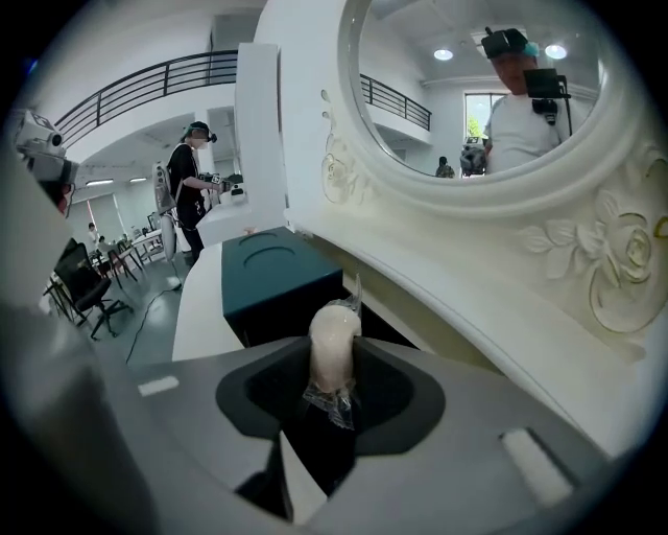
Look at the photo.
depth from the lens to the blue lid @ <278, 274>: 20.1 centimeters
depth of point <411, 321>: 15.2 centimeters
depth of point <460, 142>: 15.7 centimeters
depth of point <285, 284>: 18.2 centimeters
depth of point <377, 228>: 27.0 centimeters
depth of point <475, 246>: 15.7 centimeters
